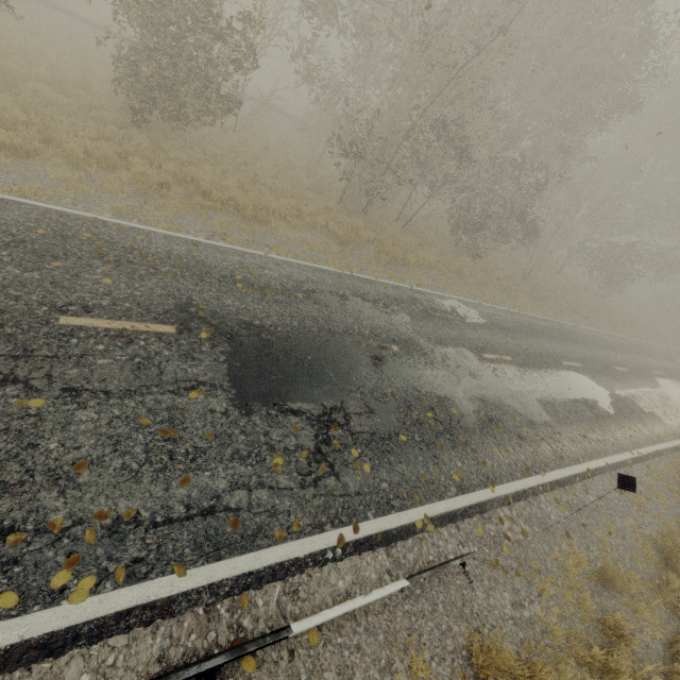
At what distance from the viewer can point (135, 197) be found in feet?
29.5

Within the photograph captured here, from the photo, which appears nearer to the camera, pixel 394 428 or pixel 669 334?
pixel 394 428

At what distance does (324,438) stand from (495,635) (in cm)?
321

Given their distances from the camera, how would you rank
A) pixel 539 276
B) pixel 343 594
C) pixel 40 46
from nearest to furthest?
pixel 343 594 → pixel 40 46 → pixel 539 276

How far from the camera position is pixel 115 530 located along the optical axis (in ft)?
11.2

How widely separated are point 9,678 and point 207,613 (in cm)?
144

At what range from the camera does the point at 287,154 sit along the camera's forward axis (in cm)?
1892

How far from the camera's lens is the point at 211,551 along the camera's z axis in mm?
3650

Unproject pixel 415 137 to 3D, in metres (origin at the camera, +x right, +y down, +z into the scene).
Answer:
(3.33, -8.87, 14.91)

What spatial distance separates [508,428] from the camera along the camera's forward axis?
794cm

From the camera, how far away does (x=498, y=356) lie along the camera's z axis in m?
10.7

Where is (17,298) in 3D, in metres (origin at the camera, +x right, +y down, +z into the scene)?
(-4.56, -0.59, 4.81)

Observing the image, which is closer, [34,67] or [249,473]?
[249,473]

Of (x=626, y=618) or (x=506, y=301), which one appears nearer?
(x=626, y=618)

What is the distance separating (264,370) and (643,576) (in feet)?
26.9

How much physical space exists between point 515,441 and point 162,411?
723cm

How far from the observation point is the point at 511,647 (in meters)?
4.44

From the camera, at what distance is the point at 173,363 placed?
16.9ft

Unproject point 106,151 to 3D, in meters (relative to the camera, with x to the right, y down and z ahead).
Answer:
(-6.32, -5.11, 9.22)

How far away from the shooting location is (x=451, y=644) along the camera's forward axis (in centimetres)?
415

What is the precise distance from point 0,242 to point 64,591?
546 cm

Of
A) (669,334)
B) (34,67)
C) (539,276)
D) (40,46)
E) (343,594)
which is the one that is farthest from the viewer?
(669,334)

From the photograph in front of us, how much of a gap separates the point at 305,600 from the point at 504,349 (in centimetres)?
1000
